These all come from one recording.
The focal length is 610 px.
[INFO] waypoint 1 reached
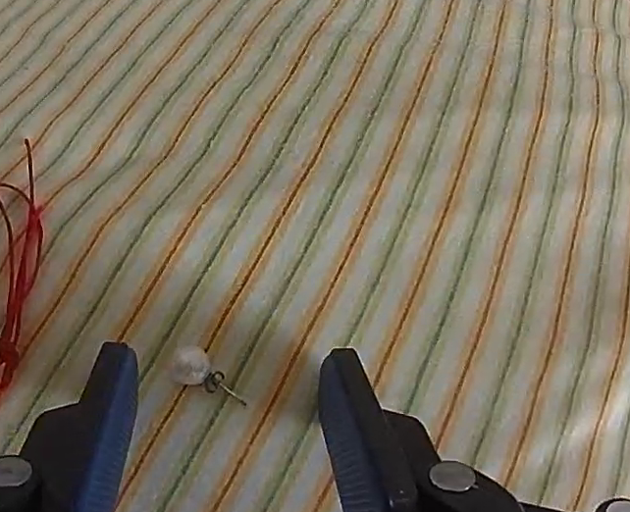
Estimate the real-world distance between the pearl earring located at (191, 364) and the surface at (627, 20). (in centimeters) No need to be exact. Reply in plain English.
In the real scene, the pearl earring located at (191, 364) and the surface at (627, 20) are separated by 21 centimeters, point to point.
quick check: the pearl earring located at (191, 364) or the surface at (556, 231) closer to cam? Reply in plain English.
The nearer to the camera, of the pearl earring located at (191, 364) and the surface at (556, 231), is the pearl earring located at (191, 364).
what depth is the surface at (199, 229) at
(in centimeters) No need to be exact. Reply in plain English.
The range from the camera to the surface at (199, 229) is 15 centimeters.
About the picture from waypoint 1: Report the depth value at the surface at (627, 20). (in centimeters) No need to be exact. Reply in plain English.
Looking through the camera, the surface at (627, 20) is about 21 centimeters away.
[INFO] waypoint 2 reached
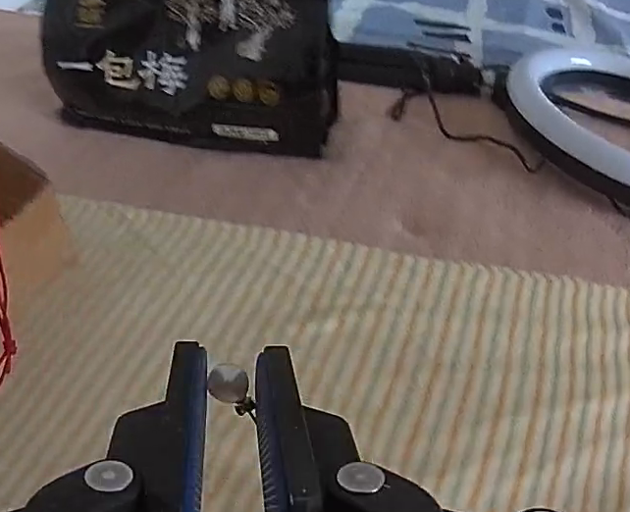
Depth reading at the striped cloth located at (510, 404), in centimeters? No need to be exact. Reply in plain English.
The depth of the striped cloth located at (510, 404) is 30 centimeters.
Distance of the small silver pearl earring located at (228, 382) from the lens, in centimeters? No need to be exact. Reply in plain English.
From where the picture was taken, the small silver pearl earring located at (228, 382) is about 13 centimeters away.
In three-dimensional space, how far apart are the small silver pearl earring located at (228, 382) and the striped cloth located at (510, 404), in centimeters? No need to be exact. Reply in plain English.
The real-world distance between the small silver pearl earring located at (228, 382) and the striped cloth located at (510, 404) is approximately 21 centimeters.
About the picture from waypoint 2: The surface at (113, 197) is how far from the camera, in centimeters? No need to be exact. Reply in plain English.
The surface at (113, 197) sits 41 centimeters from the camera.
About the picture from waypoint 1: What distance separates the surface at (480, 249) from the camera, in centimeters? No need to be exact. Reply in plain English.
From the lens, the surface at (480, 249) is about 15 centimeters away.
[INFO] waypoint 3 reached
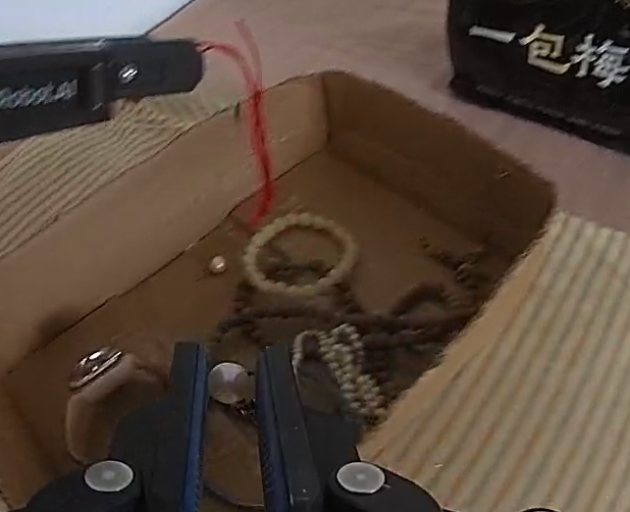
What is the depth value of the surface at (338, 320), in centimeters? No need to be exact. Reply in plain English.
The surface at (338, 320) has a depth from the camera of 29 centimeters.
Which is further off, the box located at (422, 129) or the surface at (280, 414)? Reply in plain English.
Between the box located at (422, 129) and the surface at (280, 414), the one lying at greater depth is the box located at (422, 129).
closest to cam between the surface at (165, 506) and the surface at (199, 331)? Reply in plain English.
Out of the surface at (165, 506) and the surface at (199, 331), closest to the camera is the surface at (165, 506).
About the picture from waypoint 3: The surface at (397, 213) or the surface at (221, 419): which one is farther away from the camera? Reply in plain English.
From the camera's viewpoint, the farther of the surface at (397, 213) and the surface at (221, 419) is the surface at (397, 213).
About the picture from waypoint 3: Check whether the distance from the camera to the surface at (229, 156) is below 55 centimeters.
Yes
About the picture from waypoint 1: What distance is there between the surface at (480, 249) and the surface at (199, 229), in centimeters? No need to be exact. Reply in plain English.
The distance separating the surface at (480, 249) and the surface at (199, 229) is roughly 7 centimeters.
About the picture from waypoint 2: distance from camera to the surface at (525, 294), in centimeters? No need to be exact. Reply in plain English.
Measured from the camera, the surface at (525, 294) is 35 centimeters away.
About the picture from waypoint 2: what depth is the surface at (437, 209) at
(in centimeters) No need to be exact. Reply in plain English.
The camera is separated from the surface at (437, 209) by 41 centimeters.
